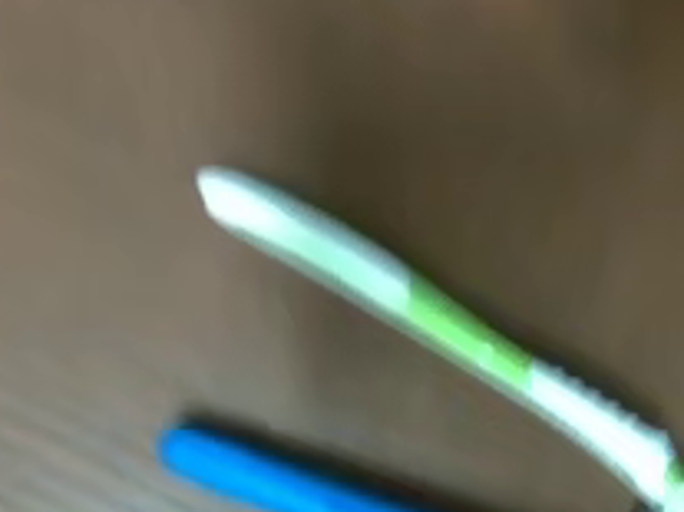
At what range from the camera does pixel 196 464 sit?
0.761 feet

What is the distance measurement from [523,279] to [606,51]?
0.181 feet

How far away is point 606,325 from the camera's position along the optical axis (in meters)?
0.241

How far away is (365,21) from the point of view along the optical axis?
0.250 metres

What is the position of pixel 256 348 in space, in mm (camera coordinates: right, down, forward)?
(-19, 21, 242)

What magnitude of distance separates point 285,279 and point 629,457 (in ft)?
0.282

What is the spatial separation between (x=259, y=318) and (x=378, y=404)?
3.3 centimetres

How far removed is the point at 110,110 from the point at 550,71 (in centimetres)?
9.9

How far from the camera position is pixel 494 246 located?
0.799ft

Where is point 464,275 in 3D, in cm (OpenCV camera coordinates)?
(2.8, 0.5, 24.3)

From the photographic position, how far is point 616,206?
0.799 feet

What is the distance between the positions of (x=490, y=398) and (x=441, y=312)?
2.4 centimetres

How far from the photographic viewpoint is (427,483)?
238 millimetres

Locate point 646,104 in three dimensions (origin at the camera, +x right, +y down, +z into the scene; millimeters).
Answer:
(70, -34, 246)

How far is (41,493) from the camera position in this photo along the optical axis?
241 mm

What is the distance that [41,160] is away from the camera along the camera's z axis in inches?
9.79

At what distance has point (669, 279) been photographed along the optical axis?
0.241 meters

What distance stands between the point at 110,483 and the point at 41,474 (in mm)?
16
